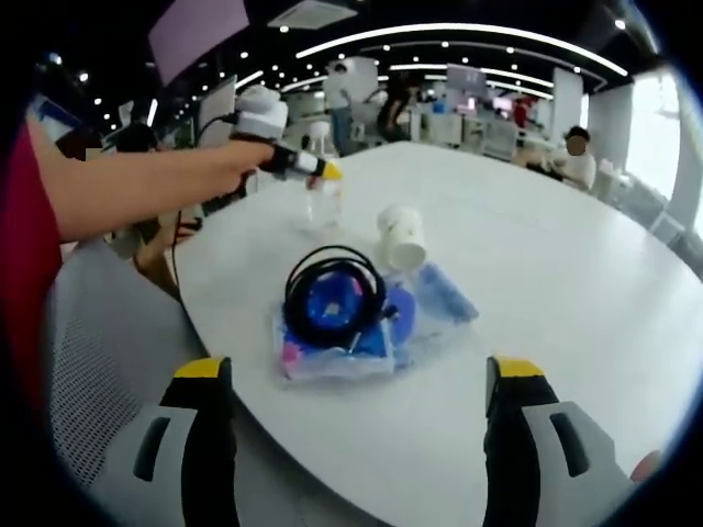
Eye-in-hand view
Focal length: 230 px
Checking: how far is the spot at (230, 209) from my camera right now? Give it in centimeters. Leave out the unit.
=> 56.0
Checking: how far is the spot at (495, 367) from the spot at (225, 343)? Give it in centimeters. Leave out the unit.
=> 27.2
nearer the camera? the spot at (220, 227) or the spot at (225, 343)
=> spot at (225, 343)
